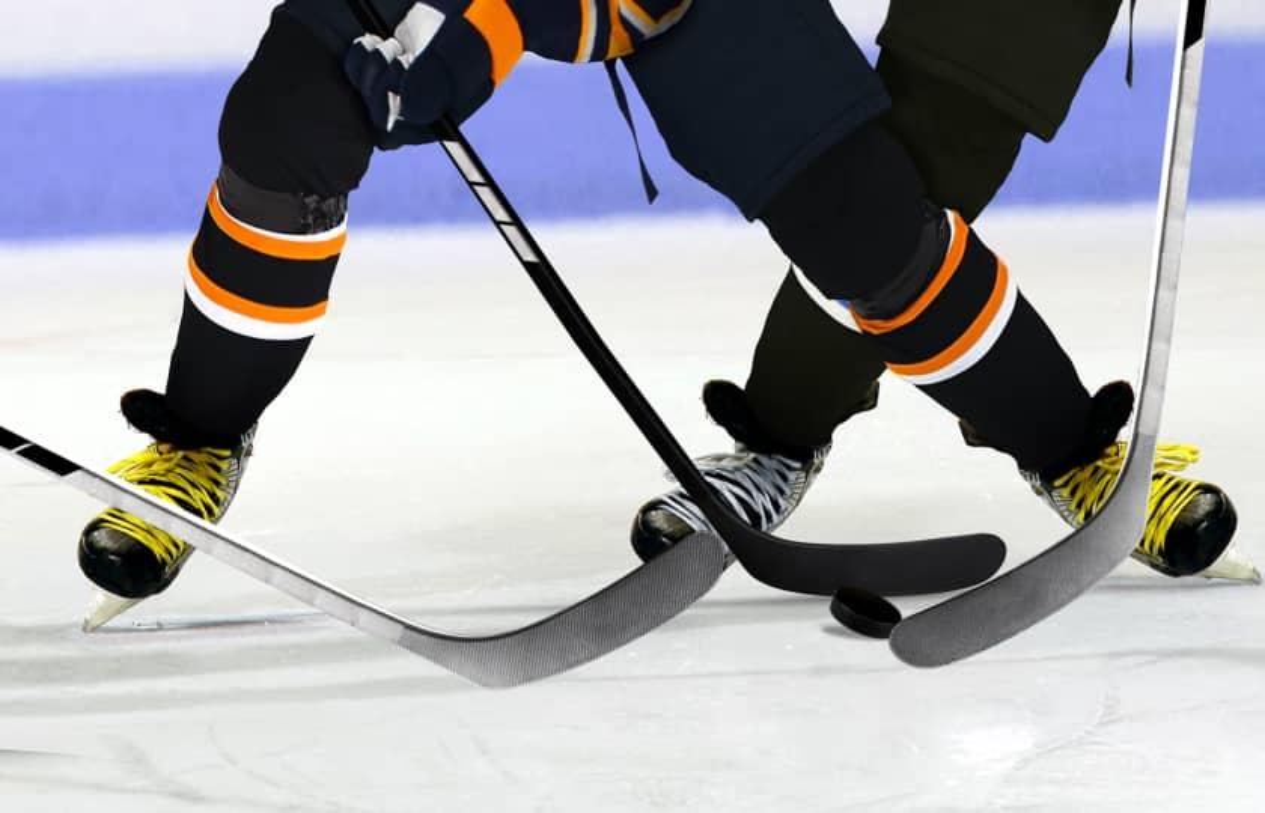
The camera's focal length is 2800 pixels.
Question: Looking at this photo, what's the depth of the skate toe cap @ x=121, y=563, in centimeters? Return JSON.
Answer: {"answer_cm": 304.5}

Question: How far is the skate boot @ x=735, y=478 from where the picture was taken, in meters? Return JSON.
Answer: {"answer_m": 3.387}

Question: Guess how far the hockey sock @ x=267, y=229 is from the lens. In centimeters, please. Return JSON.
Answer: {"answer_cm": 308.0}

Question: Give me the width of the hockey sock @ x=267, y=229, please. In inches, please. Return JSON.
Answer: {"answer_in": 6.1}

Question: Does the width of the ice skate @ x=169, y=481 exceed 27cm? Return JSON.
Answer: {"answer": false}

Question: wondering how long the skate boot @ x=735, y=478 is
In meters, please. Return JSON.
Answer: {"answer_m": 0.355}

